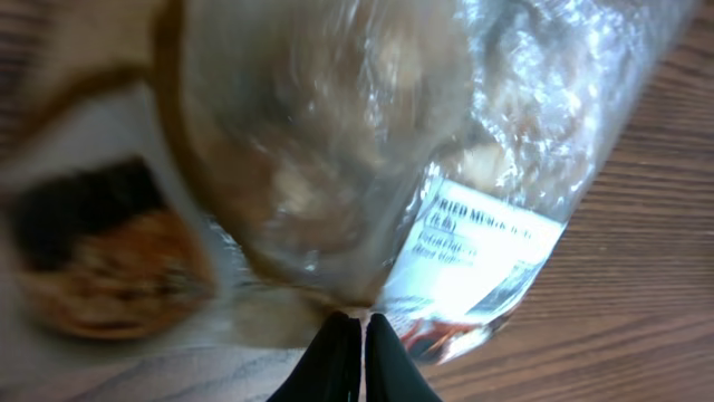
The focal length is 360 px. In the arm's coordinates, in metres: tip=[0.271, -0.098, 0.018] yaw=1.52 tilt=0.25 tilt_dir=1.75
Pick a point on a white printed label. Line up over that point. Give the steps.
White printed label: pixel (474, 235)
Spot straight below the gripper: (339, 286)
Gap right in the image ≈ 0.045 m
Gap up in the image ≈ 0.011 m
Image right, in the arm's axes = (cos(yaw), sin(yaw)) = (cos(1.52), sin(1.52)) = (0.051, 0.999)
Image up, in the arm's axes = (-sin(yaw), cos(yaw)) = (-0.999, 0.051)
Move = gap right · image right + gap up · image up = 0.045 · (0.051, 0.999) + 0.011 · (-0.999, 0.051) = (-0.009, 0.046) m
Goal = tip + move = (0.271, -0.098) + (-0.009, 0.046) = (0.262, -0.052) m
Distance to move = √((-0.009)² + 0.046²) = 0.047 m
Lined up already (within 0.02 m)? 0.047 ≥ 0.02, so no
